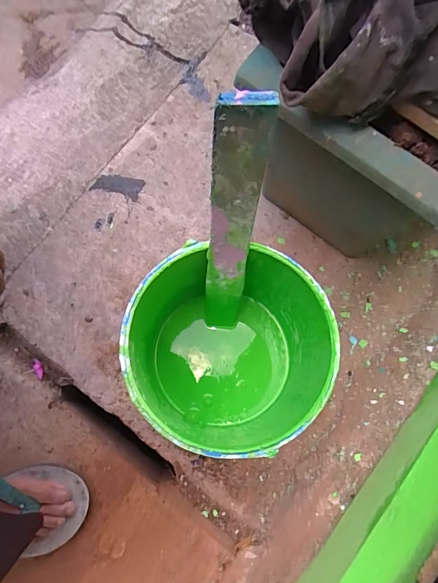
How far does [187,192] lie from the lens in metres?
0.574

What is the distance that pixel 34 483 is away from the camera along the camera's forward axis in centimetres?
42.3

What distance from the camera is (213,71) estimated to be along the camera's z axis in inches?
25.16

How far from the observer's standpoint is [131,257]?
1.777 feet

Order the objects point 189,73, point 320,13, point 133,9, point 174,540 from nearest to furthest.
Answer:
point 320,13
point 174,540
point 189,73
point 133,9

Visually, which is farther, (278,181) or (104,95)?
(104,95)

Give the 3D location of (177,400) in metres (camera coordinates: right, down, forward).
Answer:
(-0.054, 0.141, 0.471)

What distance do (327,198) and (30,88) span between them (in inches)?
22.64

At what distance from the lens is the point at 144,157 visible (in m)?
0.594

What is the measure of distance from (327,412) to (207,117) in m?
0.458

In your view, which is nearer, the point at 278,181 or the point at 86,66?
the point at 278,181

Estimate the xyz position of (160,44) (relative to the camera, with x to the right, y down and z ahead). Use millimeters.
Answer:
(-101, -396, 679)

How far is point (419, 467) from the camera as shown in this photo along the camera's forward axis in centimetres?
41.8

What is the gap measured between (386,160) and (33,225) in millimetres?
471

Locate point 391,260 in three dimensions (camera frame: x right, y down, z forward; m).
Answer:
(0.235, -0.035, 0.557)

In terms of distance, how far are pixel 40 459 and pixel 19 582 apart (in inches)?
5.84

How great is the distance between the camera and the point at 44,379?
0.515 metres

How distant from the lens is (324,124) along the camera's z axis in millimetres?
336

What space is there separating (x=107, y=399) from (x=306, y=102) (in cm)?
40.1

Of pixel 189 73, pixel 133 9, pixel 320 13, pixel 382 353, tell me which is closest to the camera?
pixel 320 13

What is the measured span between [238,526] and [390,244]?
0.440 meters

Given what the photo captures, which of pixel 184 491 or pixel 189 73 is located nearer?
pixel 184 491

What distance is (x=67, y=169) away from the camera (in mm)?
603
